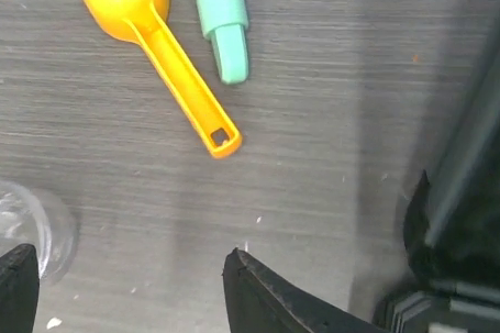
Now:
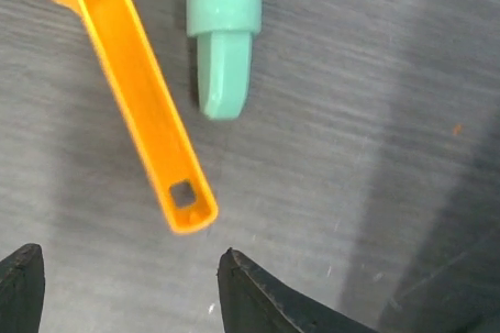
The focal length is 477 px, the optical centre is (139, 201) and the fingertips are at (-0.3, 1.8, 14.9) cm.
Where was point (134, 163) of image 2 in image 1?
[187, 126]
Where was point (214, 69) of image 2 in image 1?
[221, 52]
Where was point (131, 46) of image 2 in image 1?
[173, 55]
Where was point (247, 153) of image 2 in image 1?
[262, 106]
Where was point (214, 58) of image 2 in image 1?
[220, 45]
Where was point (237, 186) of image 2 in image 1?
[260, 129]
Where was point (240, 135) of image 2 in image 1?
[255, 95]
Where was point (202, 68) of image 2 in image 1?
[216, 55]
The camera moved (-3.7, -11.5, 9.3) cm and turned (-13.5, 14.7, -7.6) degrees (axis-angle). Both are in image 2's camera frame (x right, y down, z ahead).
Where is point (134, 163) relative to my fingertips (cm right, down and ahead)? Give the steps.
In image 1: (187, 126)
Lens distortion: small
Without the rotation = (187, 126) rotated by (13.5, -14.7, 7.6) degrees = (81, 2)
Shift in y = 2 - 163 = -161 px
Pixels from centre = 2 - 201 = -199 px
Depth = (focal length * move down - pixels from centre * move ahead) / shift = (477 * (-11.5) - (-199) * 9.3) / (-161) = (-5485.5 - (-1850.7)) / (-161) = -3634.8 / (-161) = 22.6 cm
Right of the camera = (x - centre x) * depth / focal length = (134 - 139) * 22.6 / 477 = -0.2 cm
Down from the camera = (y - centre y) * depth / focal length = (163 - 201) * 22.6 / 477 = -1.8 cm
From the fingertips = (right, down, depth) - fingertips = (-0.2, -1.8, 22.6) - (-0.3, 1.8, 14.9) = (0.1, -3.6, 7.7) cm
Between the fingers? no
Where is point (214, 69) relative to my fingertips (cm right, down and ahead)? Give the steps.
In image 1: (221, 52)
Lens distortion: small
Without the rotation = (221, 52) rotated by (13.5, -14.7, 7.6) degrees = (128, -75)
Shift in y = -75 - 69 = -144 px
Pixels from centre = -75 - 201 = -276 px
Depth = (focal length * move down - pixels from centre * move ahead) / shift = (477 * (-11.5) - (-276) * 9.3) / (-144) = (-5485.5 - (-2566.8)) / (-144) = -2918.7 / (-144) = 20.3 cm
Right of the camera = (x - centre x) * depth / focal length = (214 - 139) * 20.3 / 477 = 3.2 cm
Down from the camera = (y - centre y) * depth / focal length = (69 - 201) * 20.3 / 477 = -5.6 cm
From the fingertips = (right, down, depth) - fingertips = (3.2, -5.6, 20.3) - (-0.3, 1.8, 14.9) = (3.5, -7.4, 5.4) cm
Between the fingers? no
